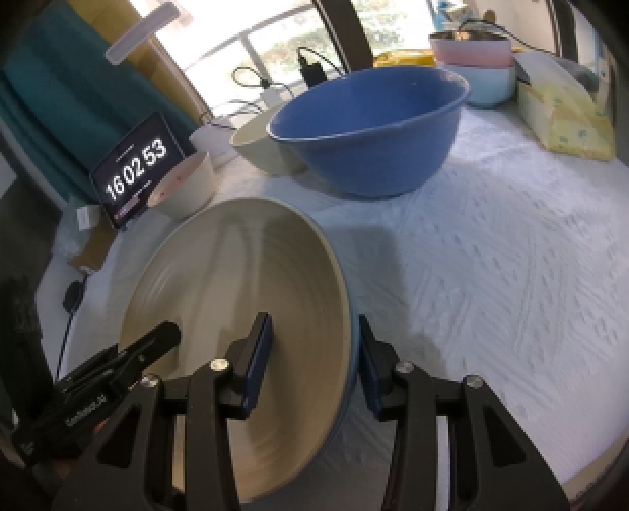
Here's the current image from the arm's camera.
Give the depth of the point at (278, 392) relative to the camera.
About 11.4 cm.
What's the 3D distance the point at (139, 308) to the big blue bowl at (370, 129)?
About 21.4 cm.
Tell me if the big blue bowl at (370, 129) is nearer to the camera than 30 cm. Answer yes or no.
Yes.
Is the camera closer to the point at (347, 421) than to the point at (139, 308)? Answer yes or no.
Yes.
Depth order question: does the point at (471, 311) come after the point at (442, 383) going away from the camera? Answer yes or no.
Yes.
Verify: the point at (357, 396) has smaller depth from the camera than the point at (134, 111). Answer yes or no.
Yes.
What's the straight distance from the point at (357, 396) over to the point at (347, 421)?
About 1.6 cm.
